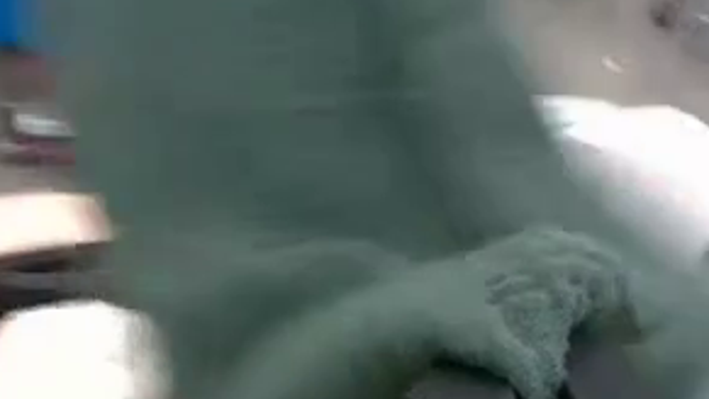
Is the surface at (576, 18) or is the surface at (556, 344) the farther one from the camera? The surface at (576, 18)
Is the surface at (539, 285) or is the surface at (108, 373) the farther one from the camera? The surface at (108, 373)
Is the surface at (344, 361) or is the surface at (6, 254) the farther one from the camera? The surface at (6, 254)
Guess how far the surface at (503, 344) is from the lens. 8 centimetres
